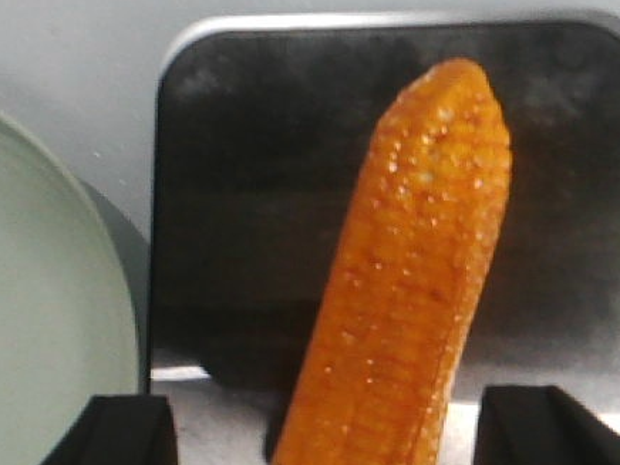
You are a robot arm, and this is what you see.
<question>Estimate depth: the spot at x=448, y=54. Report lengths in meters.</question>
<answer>Roughly 0.198 m.</answer>
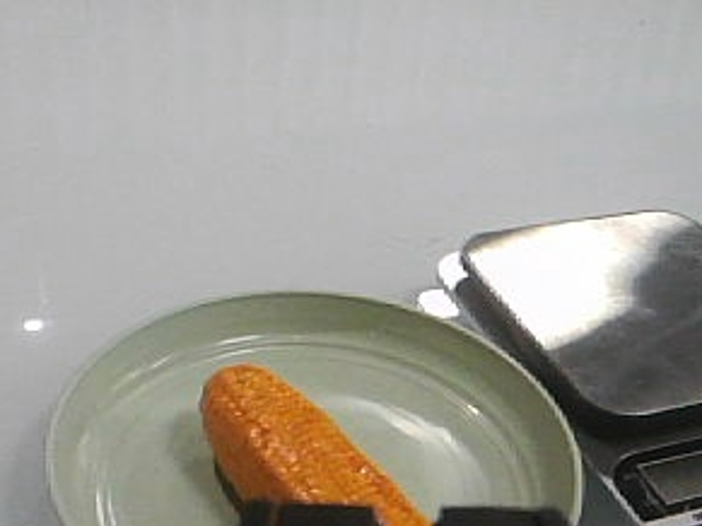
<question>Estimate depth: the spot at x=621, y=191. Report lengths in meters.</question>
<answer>Roughly 0.695 m.</answer>
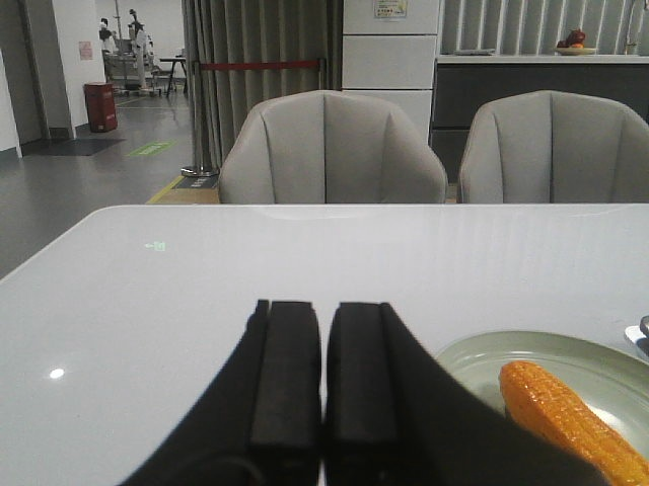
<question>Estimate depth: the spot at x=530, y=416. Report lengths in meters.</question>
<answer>Roughly 0.333 m.</answer>
